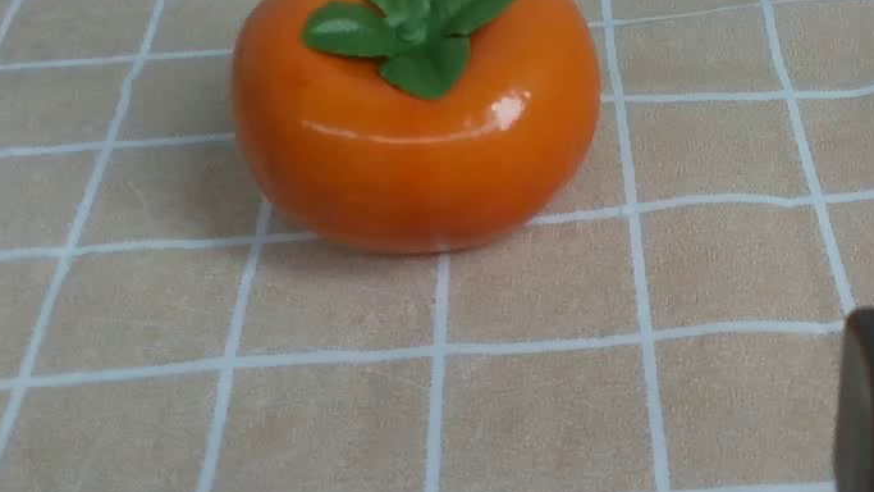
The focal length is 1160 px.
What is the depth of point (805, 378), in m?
0.259
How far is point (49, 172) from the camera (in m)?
0.324
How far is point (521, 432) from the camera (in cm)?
25.3
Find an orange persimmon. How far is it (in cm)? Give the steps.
Pixel: (415, 130)
Opposite edges: (232, 98), (600, 98)
Span in pixels = 600 - 232 = 368 px
True span ≈ 8.6 cm
Depth = focal length · true span / span in pixels = 1160 · 8.6 / 368 = 27.1 cm
